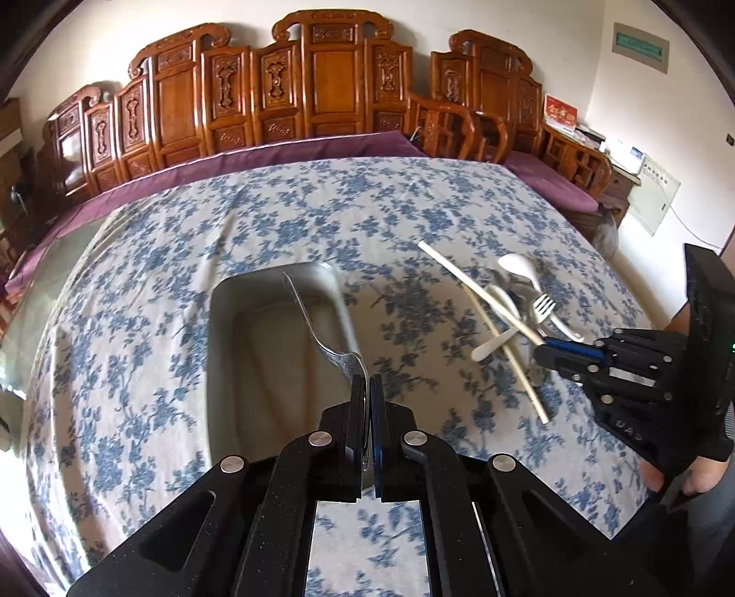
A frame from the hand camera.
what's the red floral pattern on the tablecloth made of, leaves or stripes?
The floral pattern is blue rather than red, and it looks like sprigs of flowers and leaves.
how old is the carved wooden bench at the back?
Can't tell from a photo.
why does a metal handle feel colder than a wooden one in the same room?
Metal conducts heat away from your hand faster than wood does, so it feels colder at the same temperature.
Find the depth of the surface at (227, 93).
It's roughly 31.9 inches from the lens.
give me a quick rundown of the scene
A table with a patterned cloth holds a grey tray and a loose pile of utensils, with black grippers reaching in from the bottom and the right. The near gripper is holding a metal utensil over the tray. Carved wooden seating lines the wall behind the table.
